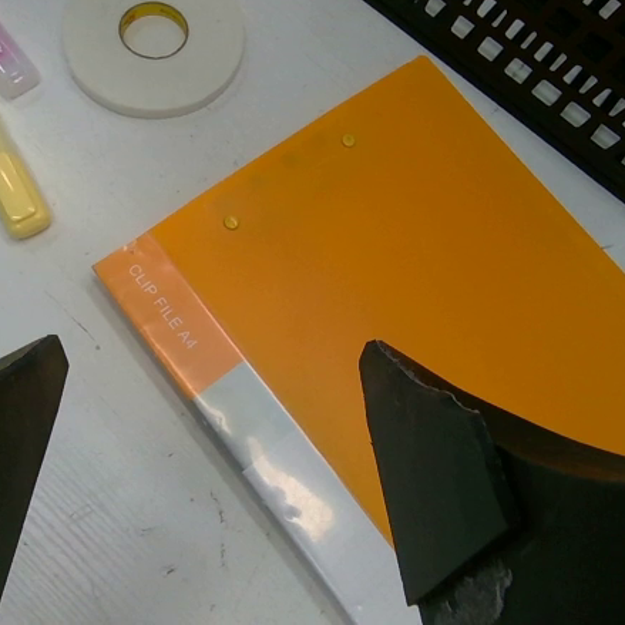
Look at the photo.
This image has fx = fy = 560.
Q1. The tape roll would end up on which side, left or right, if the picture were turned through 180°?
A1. right

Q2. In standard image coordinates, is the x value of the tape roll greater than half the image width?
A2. no

